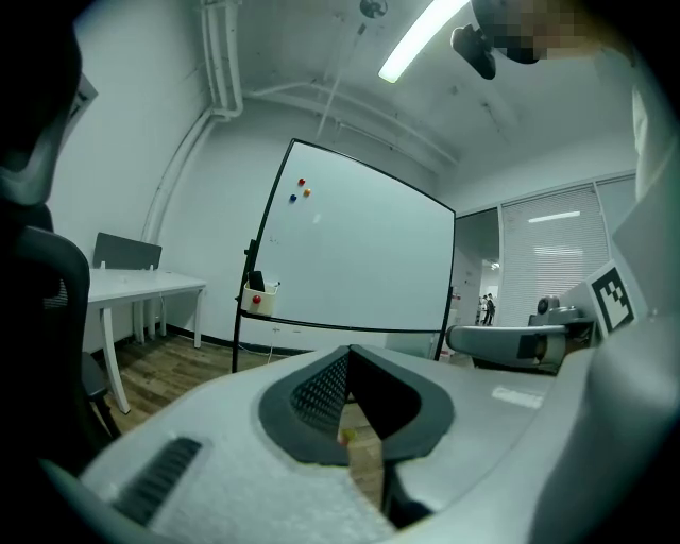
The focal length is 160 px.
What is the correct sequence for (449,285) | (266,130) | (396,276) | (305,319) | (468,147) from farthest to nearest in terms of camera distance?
(468,147) → (266,130) → (449,285) → (396,276) → (305,319)

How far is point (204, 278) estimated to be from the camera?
144.8 centimetres

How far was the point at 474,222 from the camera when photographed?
2.057 metres

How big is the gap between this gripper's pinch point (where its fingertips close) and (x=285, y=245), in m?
0.642

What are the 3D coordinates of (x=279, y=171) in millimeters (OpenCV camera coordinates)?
(-298, -474, 661)

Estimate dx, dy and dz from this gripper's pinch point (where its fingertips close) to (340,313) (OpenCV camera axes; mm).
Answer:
(-19, 150, 640)

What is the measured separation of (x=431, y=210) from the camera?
0.948 m

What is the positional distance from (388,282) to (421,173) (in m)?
2.669

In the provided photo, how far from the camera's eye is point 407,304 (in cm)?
87.4

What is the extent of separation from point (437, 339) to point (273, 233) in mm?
2603

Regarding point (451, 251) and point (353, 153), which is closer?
point (451, 251)

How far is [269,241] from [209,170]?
70.93 inches

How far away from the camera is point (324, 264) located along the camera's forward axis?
2.389ft

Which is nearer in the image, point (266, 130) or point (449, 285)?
point (449, 285)

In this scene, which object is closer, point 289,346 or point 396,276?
point 396,276

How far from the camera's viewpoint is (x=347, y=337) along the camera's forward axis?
6.600 ft

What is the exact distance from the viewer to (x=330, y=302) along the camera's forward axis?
0.736m

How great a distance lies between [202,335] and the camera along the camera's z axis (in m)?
1.485

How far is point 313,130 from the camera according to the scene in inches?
70.68

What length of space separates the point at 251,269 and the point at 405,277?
2.557ft

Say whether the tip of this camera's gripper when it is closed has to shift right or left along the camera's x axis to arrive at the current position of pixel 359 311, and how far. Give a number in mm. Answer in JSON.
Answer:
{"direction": "right", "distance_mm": 75}

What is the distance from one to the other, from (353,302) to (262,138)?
7.480ft

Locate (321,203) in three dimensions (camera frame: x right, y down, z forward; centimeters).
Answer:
(-10.2, -32.3, 72.3)

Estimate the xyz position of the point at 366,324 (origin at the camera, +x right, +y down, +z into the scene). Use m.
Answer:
(0.118, 0.272, 0.792)

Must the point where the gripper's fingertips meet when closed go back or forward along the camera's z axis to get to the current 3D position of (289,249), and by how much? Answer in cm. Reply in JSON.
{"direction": "forward", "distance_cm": 57.0}

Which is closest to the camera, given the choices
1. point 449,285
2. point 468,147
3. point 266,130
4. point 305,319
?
point 305,319

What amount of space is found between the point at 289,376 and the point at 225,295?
195.7 centimetres
